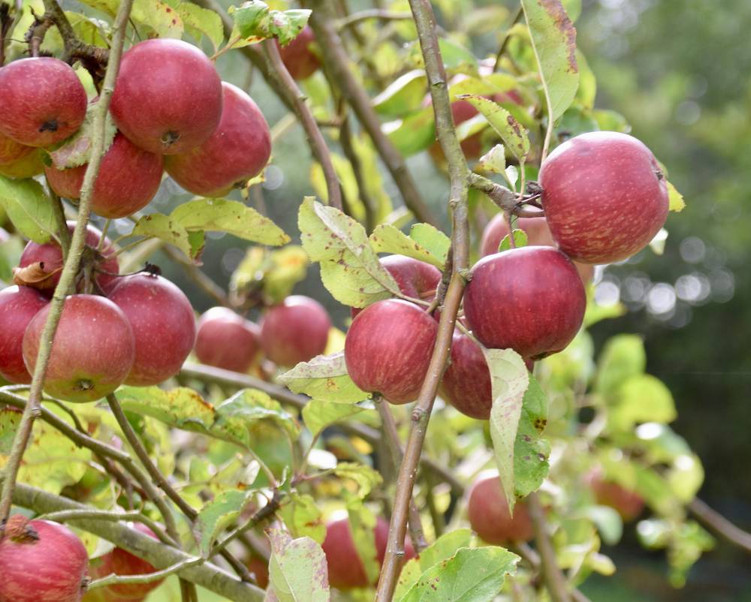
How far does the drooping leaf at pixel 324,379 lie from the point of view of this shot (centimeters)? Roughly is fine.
Looks like 78cm.
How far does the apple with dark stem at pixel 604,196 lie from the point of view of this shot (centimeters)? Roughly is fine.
Looks like 73cm.
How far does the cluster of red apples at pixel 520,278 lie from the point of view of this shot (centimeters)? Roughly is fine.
Looks like 73cm.
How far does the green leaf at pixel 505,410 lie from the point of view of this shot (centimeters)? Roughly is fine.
Looks like 69cm.
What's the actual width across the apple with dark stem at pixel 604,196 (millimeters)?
My estimate is 70mm.
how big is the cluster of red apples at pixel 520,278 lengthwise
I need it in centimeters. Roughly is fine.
Around 19cm long.
